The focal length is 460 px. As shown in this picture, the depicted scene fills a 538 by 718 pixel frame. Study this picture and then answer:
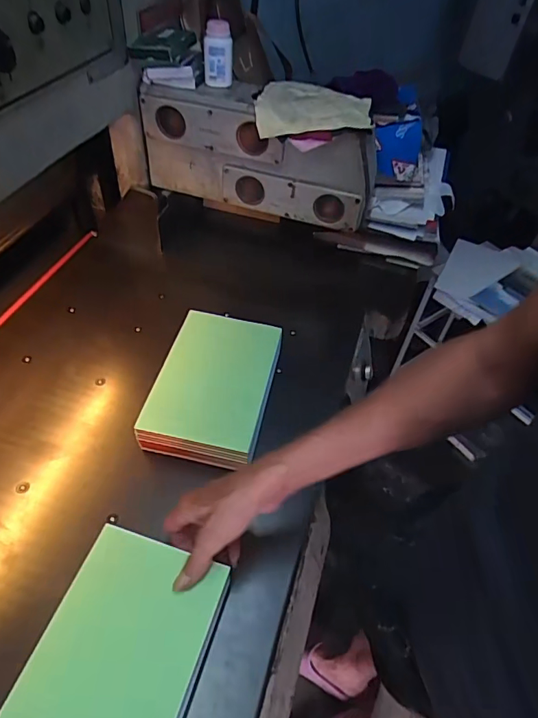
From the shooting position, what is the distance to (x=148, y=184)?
0.833 meters

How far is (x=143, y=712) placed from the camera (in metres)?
0.399

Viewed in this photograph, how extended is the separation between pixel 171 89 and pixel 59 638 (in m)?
0.723

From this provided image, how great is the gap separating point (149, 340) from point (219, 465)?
0.870ft

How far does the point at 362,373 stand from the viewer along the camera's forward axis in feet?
2.672

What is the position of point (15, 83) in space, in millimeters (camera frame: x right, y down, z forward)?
(-220, -239, 401)

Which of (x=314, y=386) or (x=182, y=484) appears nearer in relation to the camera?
(x=182, y=484)

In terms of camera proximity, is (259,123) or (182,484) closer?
(182,484)

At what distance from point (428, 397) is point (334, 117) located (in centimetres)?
46.8

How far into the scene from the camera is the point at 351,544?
52.62 inches

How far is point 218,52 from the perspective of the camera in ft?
2.268

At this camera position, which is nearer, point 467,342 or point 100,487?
point 467,342

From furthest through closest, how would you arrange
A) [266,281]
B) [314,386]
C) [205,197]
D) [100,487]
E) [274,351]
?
[266,281] → [205,197] → [314,386] → [274,351] → [100,487]

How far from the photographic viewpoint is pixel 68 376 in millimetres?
675

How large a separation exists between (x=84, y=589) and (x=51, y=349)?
0.384m

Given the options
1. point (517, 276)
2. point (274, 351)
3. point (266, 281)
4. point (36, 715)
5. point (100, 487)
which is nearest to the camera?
point (36, 715)

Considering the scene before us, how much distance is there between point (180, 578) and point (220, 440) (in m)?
0.162

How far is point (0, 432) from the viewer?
0.606 m

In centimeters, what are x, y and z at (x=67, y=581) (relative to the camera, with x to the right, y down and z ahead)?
(-21.7, 23.9, 49.7)

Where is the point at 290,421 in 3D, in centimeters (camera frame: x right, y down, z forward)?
(3.3, 9.6, 71.4)

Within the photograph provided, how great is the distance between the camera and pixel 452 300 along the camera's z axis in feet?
4.563

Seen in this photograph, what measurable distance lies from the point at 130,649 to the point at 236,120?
2.290 feet

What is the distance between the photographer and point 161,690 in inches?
16.18
